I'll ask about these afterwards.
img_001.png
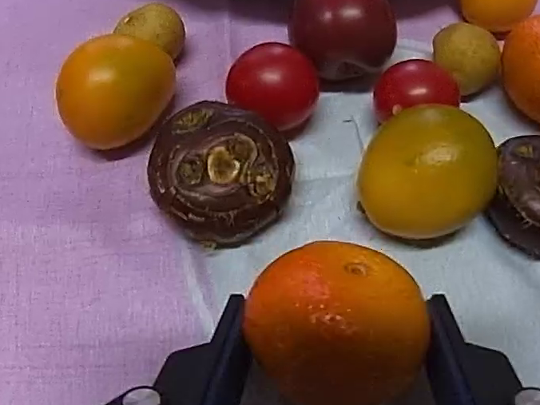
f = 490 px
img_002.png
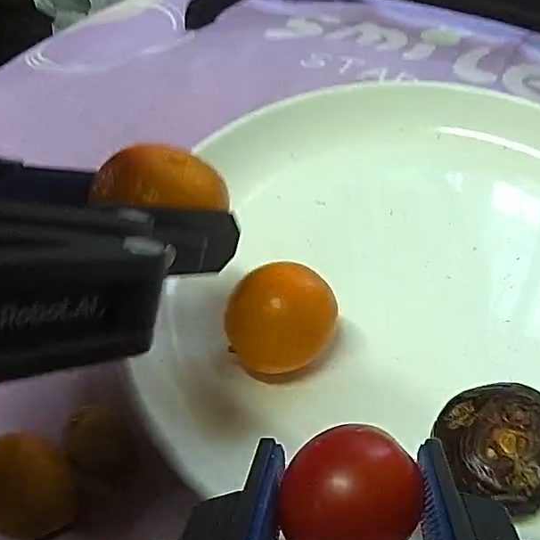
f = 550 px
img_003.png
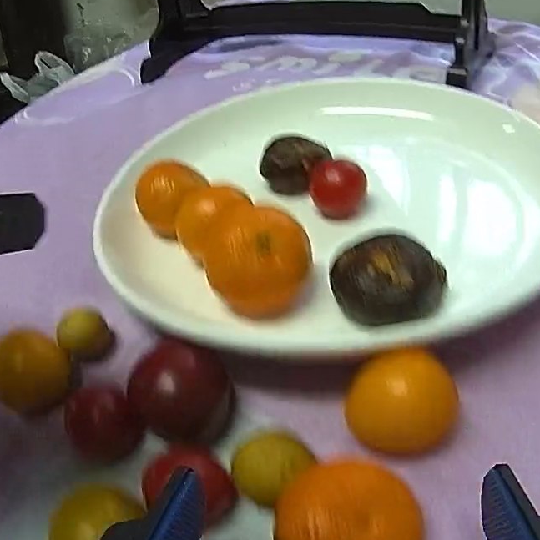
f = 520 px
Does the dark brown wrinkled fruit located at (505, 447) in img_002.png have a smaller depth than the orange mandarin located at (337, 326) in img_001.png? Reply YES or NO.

NO

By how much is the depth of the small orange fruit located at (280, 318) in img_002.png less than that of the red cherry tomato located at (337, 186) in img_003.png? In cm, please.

7.2 centimetres

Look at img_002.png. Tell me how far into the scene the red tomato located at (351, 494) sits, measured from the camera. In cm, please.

9.7 centimetres

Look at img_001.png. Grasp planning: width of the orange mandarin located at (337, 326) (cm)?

3.9 centimetres

